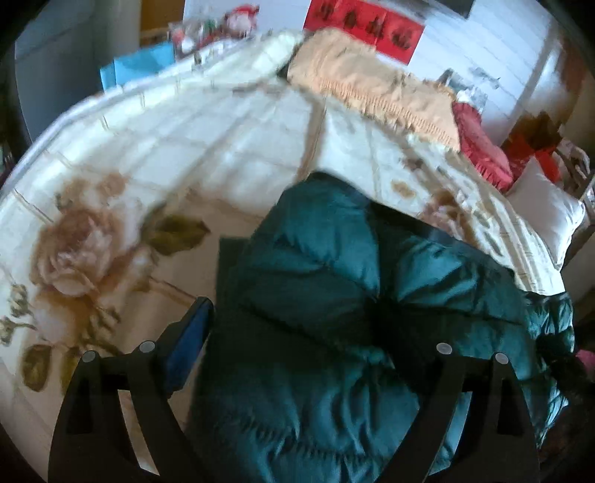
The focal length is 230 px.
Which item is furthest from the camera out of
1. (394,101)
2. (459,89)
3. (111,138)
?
(459,89)

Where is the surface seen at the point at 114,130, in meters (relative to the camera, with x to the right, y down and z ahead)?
(-0.299, -0.189, 0.259)

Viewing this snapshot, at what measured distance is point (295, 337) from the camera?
98 millimetres

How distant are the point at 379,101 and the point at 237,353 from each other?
772mm

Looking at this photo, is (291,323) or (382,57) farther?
(382,57)

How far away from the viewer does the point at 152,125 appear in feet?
0.930

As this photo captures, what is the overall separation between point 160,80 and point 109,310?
507 millimetres

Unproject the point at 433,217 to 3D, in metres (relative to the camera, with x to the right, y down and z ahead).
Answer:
(0.199, -0.037, 0.284)

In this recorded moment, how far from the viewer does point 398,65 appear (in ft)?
2.282

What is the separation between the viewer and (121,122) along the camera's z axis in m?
0.271

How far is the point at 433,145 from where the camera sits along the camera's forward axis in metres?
0.610

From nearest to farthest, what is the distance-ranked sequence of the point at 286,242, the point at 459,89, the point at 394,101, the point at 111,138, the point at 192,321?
the point at 192,321
the point at 286,242
the point at 111,138
the point at 394,101
the point at 459,89

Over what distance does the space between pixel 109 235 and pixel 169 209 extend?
69 millimetres

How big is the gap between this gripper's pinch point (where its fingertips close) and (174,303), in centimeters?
9.5

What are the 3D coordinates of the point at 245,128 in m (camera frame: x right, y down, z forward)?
(-0.073, -0.173, 0.310)

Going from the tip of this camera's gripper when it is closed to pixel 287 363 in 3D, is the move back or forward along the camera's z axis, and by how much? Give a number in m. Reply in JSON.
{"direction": "back", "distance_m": 0.043}

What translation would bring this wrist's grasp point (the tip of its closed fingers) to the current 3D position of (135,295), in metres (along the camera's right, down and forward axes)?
(-0.126, 0.007, 0.017)

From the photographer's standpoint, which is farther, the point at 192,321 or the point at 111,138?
the point at 111,138

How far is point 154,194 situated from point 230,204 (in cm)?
8.7

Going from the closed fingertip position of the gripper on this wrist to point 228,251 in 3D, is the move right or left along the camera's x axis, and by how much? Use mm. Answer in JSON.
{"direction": "left", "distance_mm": 43}

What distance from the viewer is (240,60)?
53.1 cm

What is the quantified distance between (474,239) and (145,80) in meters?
0.729

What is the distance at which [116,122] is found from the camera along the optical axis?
0.865 feet

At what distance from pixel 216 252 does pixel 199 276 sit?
0.026 meters

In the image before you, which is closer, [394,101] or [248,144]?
[248,144]

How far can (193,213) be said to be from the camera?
203mm

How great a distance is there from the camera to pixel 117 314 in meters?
0.135
